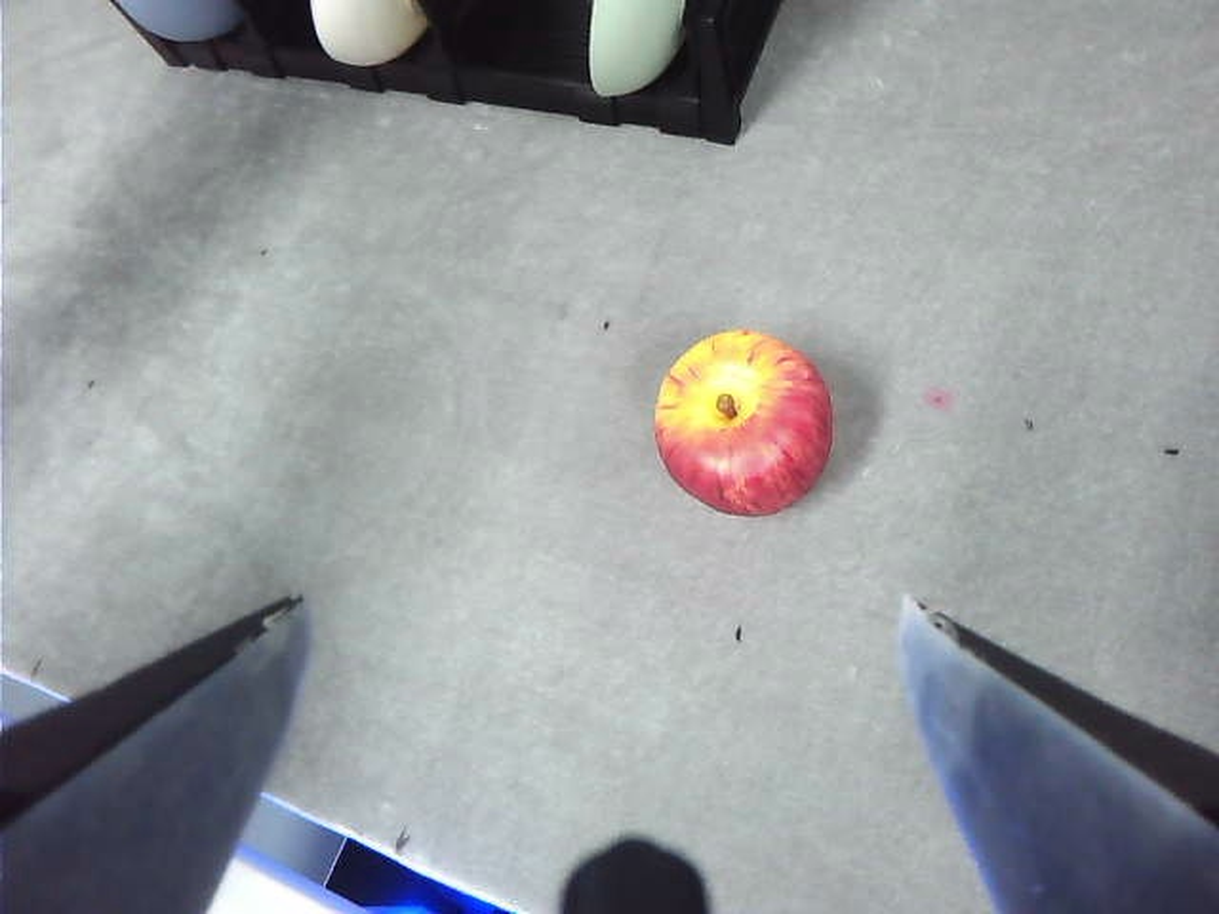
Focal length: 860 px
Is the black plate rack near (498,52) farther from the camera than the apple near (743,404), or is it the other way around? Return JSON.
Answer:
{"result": "black plate rack"}
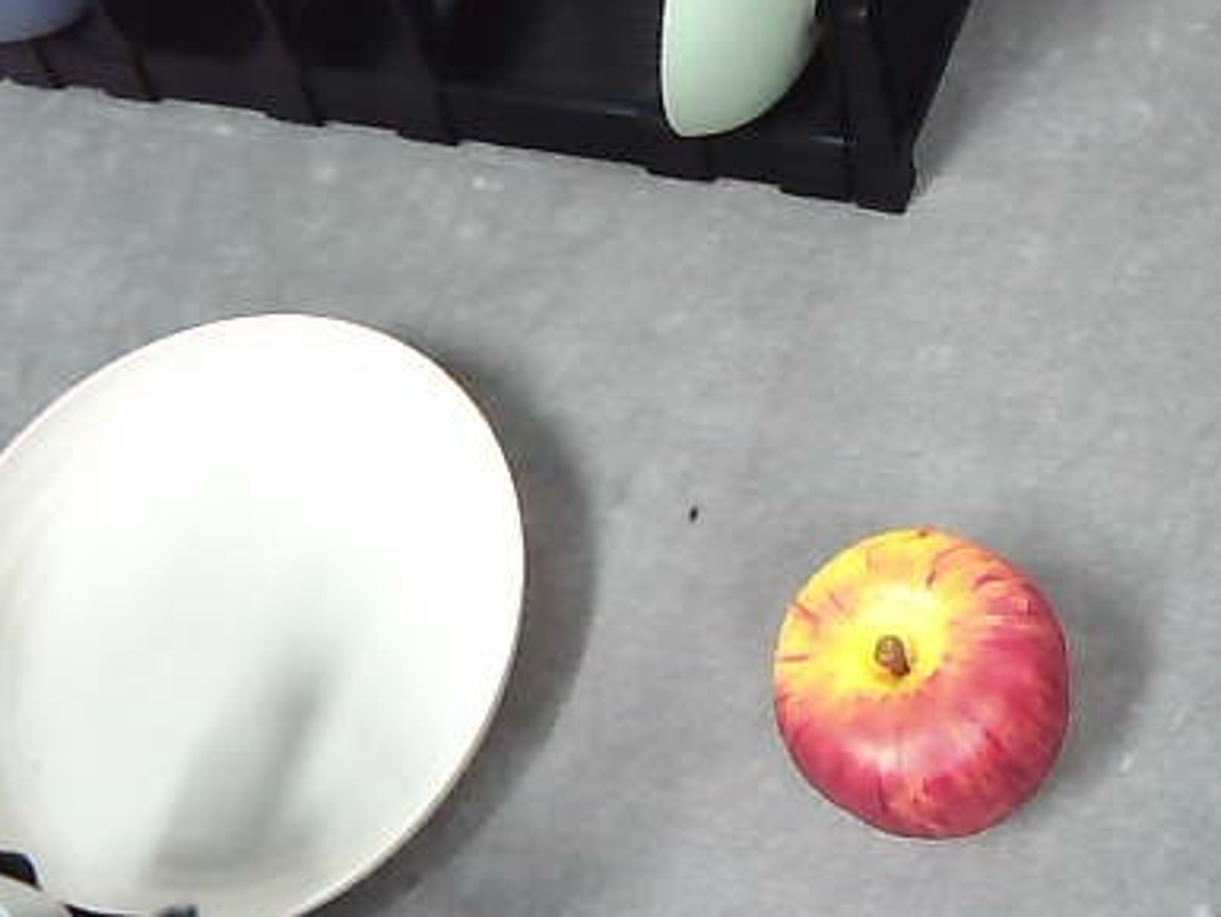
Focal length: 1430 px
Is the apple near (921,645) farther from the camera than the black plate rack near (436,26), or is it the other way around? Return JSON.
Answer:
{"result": "black plate rack"}
